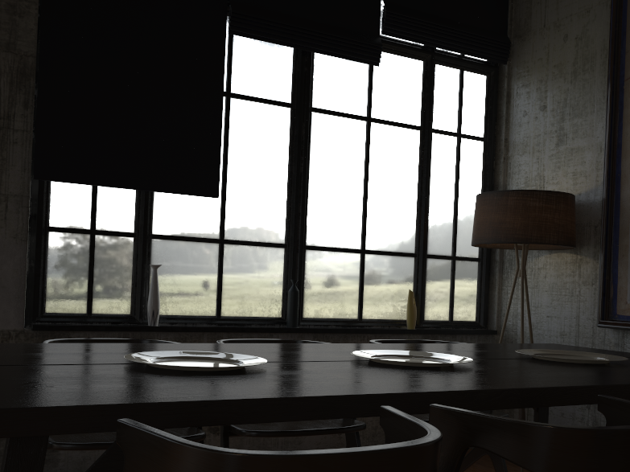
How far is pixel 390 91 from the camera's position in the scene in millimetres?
5783

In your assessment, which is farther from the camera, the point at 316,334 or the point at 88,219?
the point at 316,334

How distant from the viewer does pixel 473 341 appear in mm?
5989

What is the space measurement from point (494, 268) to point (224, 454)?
16.9 ft

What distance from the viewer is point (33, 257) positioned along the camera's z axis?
437cm

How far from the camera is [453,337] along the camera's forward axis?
589 cm

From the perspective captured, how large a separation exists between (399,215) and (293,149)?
3.52ft

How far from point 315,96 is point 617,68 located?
7.11ft

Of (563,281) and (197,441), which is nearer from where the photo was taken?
(197,441)

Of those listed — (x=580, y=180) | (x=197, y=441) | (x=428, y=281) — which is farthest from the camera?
(x=428, y=281)

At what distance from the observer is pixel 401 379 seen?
2479mm

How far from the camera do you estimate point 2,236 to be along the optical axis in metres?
4.21

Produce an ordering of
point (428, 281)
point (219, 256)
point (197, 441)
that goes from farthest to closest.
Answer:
1. point (428, 281)
2. point (219, 256)
3. point (197, 441)

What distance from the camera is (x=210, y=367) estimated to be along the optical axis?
2.39 meters

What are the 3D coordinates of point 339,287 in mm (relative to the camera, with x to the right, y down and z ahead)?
(191, 397, 5482)

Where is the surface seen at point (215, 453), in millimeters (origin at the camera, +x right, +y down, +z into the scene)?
(-193, 422, 1352)

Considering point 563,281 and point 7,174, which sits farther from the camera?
point 563,281

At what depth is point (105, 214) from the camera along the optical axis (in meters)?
4.63

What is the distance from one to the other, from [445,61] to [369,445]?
3185 millimetres

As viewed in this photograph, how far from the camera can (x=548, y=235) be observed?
508 cm

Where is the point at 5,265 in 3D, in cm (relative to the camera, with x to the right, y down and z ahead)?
(-186, 18, 421)

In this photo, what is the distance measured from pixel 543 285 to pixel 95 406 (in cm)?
470

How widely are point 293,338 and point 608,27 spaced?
3263mm
